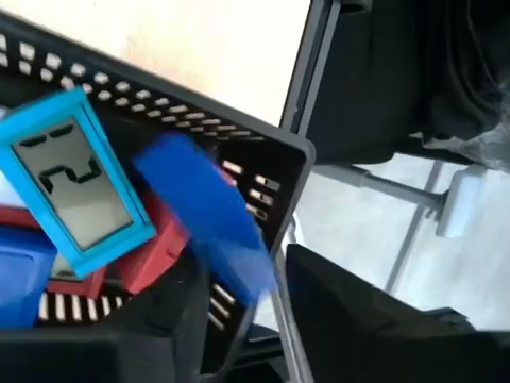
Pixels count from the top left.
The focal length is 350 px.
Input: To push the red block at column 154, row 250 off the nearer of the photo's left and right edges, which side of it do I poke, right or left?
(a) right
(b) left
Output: (a)
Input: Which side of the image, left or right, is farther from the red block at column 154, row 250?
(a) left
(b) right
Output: (b)
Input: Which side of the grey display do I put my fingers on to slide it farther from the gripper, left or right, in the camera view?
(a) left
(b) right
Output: (b)
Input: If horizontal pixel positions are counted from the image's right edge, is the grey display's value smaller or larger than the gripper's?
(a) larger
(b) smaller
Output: (a)
